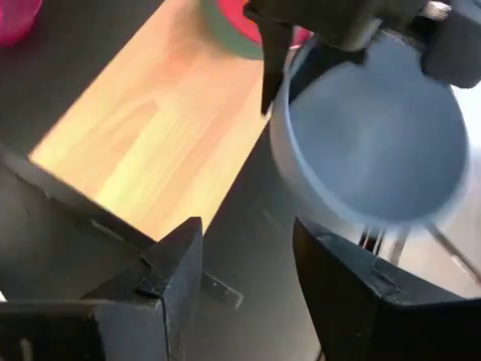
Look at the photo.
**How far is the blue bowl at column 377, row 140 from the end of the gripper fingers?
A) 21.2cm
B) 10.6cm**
A

